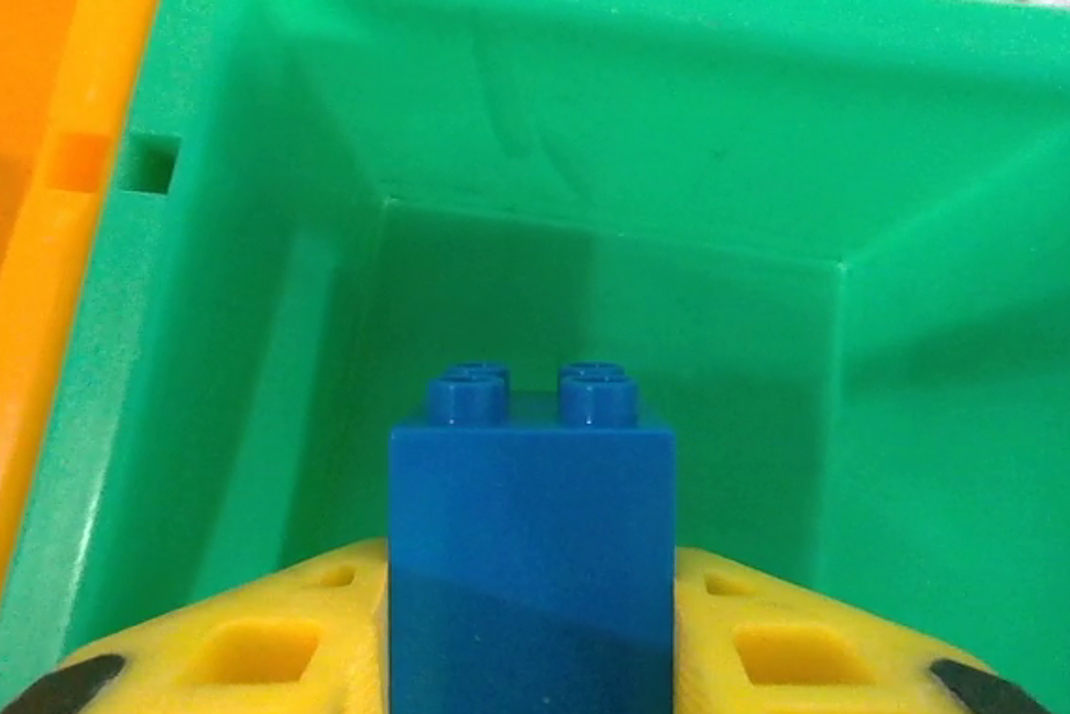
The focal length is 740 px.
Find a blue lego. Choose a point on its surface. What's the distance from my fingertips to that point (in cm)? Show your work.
Where the fingertips would meet: pixel (531, 586), depth ≈ 9.3 cm
Blue lego: pixel (531, 559), depth ≈ 7.9 cm
Ahead = object depth - fingertip depth = 7.9 - 9.3 = -1.4 cm
Right of the fingertips ≈ 0.0 cm
Down from the fingertips ≈ -0.9 cm
Total distance = sqrt(ahead^2 + right^2 + down^2) = sqrt((-1.4)^2 + 0.0^2 + (-0.9)^2) = 1.7 cm
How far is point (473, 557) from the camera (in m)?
0.079
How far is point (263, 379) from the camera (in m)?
0.109
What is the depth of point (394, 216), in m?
0.159
